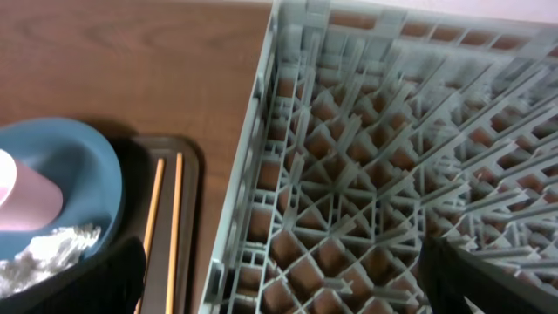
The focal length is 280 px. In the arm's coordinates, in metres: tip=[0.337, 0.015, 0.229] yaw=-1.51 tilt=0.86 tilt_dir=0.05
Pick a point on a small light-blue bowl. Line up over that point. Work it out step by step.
Small light-blue bowl: at (61, 147)
Where the gripper would land: (273, 276)
Offset right in the picture ≈ -0.265 m
Offset up in the picture ≈ 0.143 m
Picture right, in the arm's axes = (cos(yaw), sin(yaw)) = (cos(-1.51), sin(-1.51)) = (0.061, -0.998)
Picture up, in the arm's axes = (-sin(yaw), cos(yaw)) = (0.998, 0.061)
Move = offset right × picture right + offset up × picture up = -0.265 × (0.061, -0.998) + 0.143 × (0.998, 0.061) = (0.127, 0.273) m
New position = tip + move = (0.337, 0.015) + (0.127, 0.273) = (0.464, 0.288) m
Length of the move = √(0.127² + 0.273²) = 0.301 m
Lined up before moving (within 0.02 m)? 0.301 ≥ 0.02, so no
